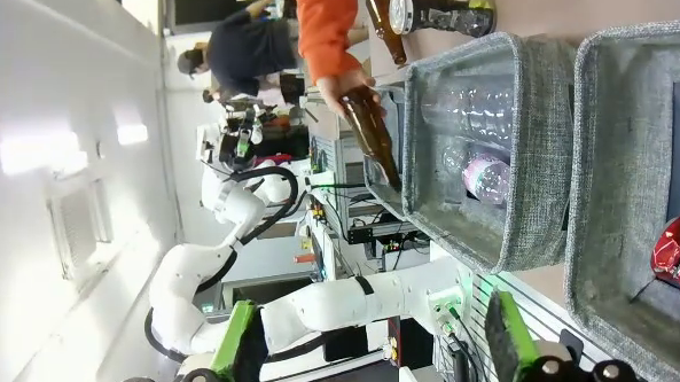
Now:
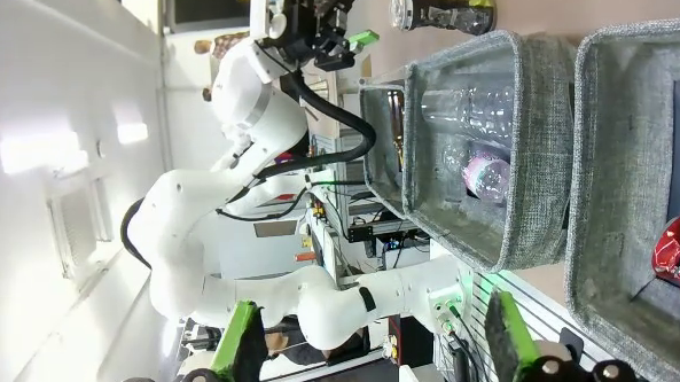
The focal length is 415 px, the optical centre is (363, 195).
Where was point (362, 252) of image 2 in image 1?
[362, 254]
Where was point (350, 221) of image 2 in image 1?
[350, 223]
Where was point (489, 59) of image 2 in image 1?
[488, 60]
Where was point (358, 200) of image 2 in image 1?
[358, 201]
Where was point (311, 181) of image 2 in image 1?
[311, 184]
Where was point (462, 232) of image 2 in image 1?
[462, 233]
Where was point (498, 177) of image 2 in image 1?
[497, 178]
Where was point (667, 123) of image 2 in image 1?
[667, 124]
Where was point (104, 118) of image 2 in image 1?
[105, 119]
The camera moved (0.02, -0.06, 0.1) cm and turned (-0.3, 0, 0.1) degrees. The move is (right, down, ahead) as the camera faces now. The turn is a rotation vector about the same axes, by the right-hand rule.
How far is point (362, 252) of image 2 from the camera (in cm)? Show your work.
In image 1: (362, 254)
Lens distortion: small
With the camera's turn undone = (362, 254) rotated by (0.3, 0, -0.1) degrees = (362, 252)
Disparity in x = 362 - 362 = 0 px, too small to triangulate
Depth ≈ 274.7 cm
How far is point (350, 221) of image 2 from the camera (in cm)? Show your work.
In image 1: (350, 223)
Lens distortion: small
With the camera's turn undone = (350, 223) rotated by (0.3, 0, -0.1) degrees = (350, 221)
Disparity in x = 350 - 350 = 0 px, too small to triangulate
Depth ≈ 238.3 cm
